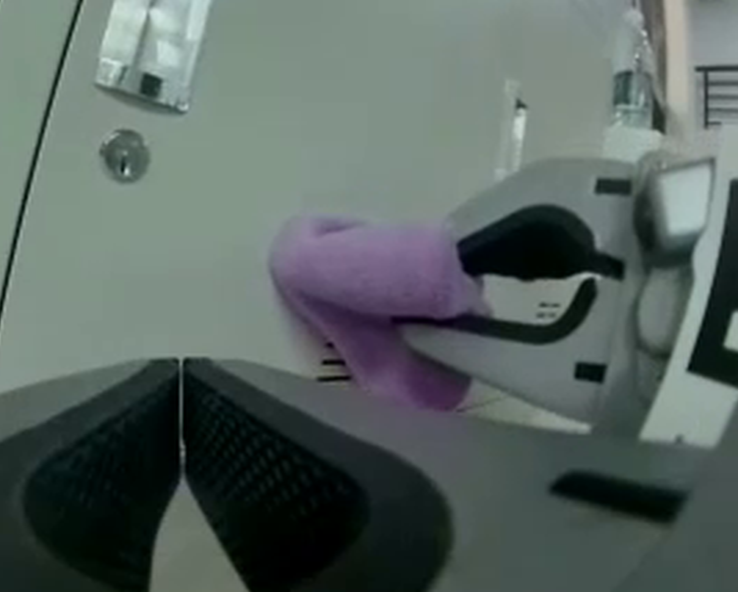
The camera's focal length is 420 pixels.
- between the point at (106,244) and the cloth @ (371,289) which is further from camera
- The cloth @ (371,289).
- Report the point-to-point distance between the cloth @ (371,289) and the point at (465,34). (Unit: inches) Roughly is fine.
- About 8 in.
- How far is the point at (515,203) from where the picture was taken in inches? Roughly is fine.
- About 8 in.
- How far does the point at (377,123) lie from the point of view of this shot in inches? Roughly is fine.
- About 9 in.
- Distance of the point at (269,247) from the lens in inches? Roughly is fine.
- About 8 in.
